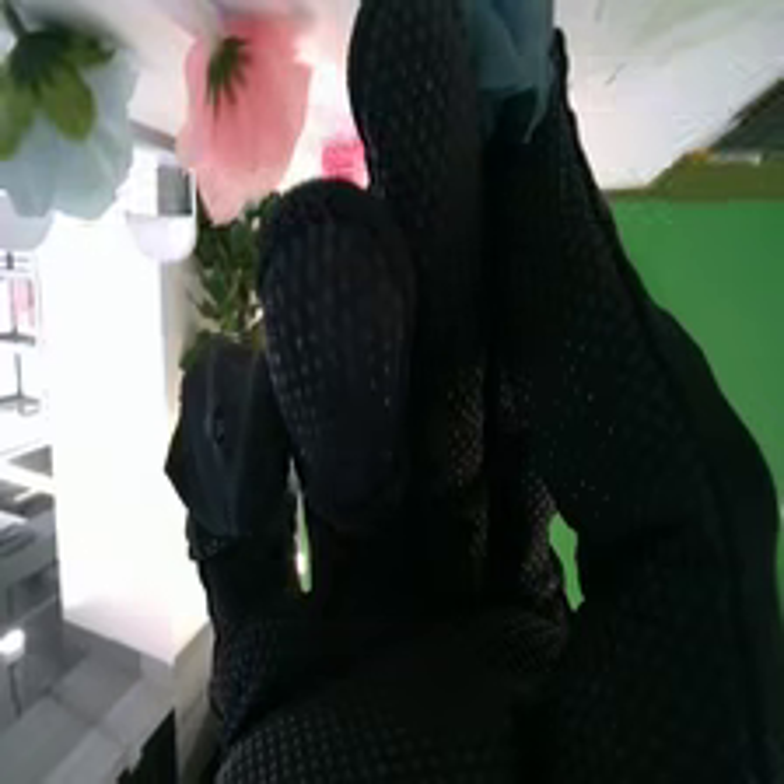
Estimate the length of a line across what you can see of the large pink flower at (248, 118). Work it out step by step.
Actual span ≈ 3.7 cm
Edges: (189, 113), (301, 123)
Span in the image = √((301 − 189)² + (123 − 113)²) = 112 px
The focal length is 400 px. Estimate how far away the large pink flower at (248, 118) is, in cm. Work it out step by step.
Depth = focal length × actual span ÷ span in the image = 400 × 3.7 ÷ 112 = 13.2 cm
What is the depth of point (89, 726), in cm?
261.2
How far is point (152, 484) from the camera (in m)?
2.759
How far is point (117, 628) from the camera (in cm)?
291.1
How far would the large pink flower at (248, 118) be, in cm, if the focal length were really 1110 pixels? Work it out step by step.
Depth = focal length × actual span ÷ span in the image = 1110 × 3.7 ÷ 112 = 36.7 cm
